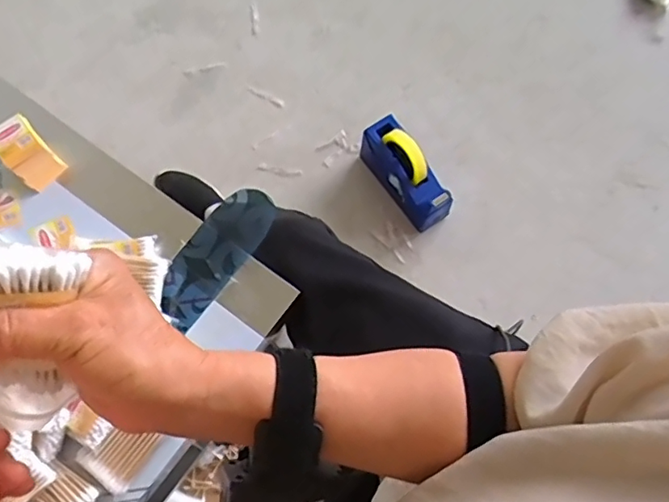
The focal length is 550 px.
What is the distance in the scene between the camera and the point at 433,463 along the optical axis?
0.969 feet

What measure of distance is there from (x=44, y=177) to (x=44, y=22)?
79.1 centimetres

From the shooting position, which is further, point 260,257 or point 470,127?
point 470,127

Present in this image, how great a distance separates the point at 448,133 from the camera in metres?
1.115

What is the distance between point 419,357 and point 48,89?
1.094 metres

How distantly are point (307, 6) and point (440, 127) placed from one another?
41.0 cm

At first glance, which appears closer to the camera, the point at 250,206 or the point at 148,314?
the point at 148,314

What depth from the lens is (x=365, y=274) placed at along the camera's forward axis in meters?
0.542

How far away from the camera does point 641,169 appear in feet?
3.447

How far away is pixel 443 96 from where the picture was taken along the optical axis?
1.115 m

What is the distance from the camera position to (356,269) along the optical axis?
547 millimetres

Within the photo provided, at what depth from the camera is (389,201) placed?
1060mm

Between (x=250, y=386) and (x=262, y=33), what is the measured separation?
1.087 m

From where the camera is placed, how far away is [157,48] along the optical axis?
116.4 cm

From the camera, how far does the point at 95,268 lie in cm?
26.3

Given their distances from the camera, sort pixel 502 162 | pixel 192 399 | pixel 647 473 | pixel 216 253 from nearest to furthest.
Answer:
pixel 647 473, pixel 192 399, pixel 216 253, pixel 502 162

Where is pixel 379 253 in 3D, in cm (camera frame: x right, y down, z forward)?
(8.3, 0.5, 102.3)

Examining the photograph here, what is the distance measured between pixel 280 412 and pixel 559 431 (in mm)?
131

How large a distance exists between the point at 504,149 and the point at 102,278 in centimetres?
93.5

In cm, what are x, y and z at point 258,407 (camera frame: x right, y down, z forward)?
(-3.9, 7.9, 27.1)

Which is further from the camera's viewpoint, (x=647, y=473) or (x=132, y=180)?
(x=132, y=180)

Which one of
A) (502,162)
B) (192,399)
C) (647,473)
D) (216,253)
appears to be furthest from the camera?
(502,162)

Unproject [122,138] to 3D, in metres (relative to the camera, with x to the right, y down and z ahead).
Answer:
(-0.428, -0.225, 1.108)
